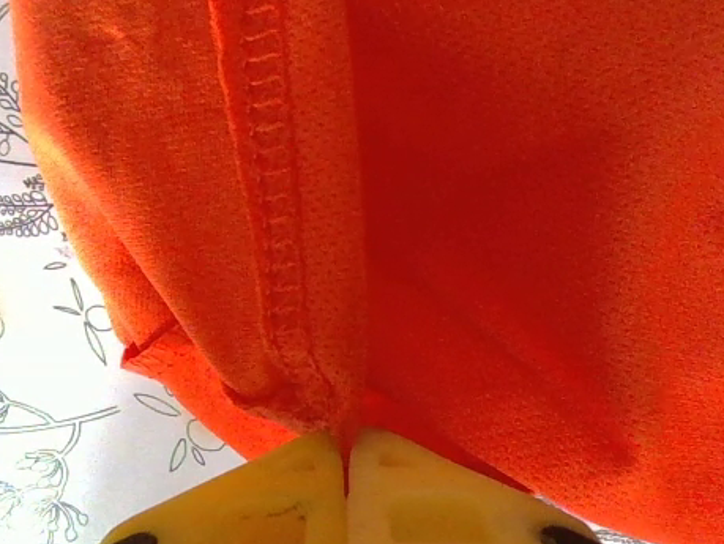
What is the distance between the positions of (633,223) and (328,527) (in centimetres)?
7.9

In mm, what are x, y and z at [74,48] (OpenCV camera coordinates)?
(-52, -40, 106)

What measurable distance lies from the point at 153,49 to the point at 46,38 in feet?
0.07

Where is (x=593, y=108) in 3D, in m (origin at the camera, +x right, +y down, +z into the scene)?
(0.041, -0.029, 0.108)

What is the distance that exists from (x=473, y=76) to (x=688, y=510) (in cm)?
9.1

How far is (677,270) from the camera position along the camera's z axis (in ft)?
0.37

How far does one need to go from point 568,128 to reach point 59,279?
11.0cm

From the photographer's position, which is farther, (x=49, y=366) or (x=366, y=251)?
(x=49, y=366)

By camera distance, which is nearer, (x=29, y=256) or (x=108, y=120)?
(x=108, y=120)

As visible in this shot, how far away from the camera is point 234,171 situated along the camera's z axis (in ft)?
0.35

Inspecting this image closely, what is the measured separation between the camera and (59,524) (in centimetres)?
15.7

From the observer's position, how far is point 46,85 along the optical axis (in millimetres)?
107

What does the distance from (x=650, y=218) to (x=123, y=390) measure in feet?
0.39

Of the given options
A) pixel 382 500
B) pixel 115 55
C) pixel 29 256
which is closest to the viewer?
pixel 382 500

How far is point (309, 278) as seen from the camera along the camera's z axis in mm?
100

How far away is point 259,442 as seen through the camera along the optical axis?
0.433 feet

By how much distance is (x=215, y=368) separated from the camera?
11.3cm

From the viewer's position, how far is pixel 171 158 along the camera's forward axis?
10.9 centimetres

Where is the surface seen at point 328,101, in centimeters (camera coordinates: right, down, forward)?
(-0.5, -2.7, 9.6)

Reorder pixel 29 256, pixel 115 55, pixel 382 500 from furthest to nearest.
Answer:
pixel 29 256, pixel 115 55, pixel 382 500

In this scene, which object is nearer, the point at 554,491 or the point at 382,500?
the point at 382,500

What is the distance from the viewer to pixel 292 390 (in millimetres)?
108
